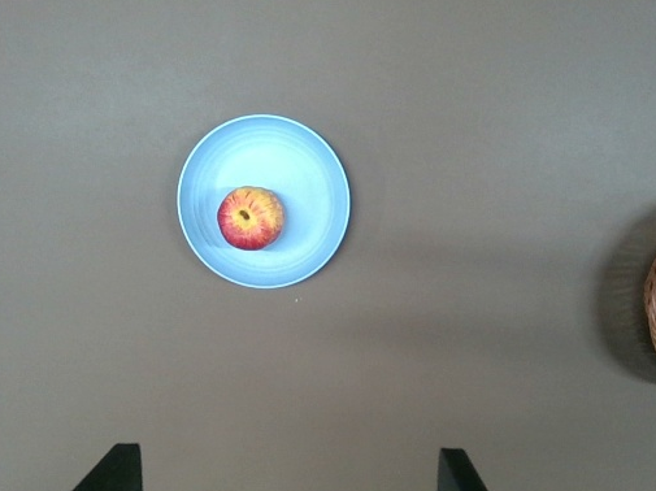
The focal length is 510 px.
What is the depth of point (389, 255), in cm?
62.0
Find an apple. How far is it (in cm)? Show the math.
Position in the image: (250, 213)
Edges: (217, 218), (283, 218)
Span in pixels = 283 - 217 = 66 px
True span ~ 7.2 cm
Distance = focal length * true span / span in pixels = 510 * 7.2 / 66 = 55.6 cm
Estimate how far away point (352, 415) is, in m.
0.67
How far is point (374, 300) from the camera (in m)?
0.63
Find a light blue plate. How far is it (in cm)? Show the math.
Position in the image: (270, 152)
Edges: (264, 114), (264, 287)
Span in pixels = 287 - 114 = 173 px
True span ~ 19.8 cm
Distance = focal length * true span / span in pixels = 510 * 19.8 / 173 = 58.4 cm
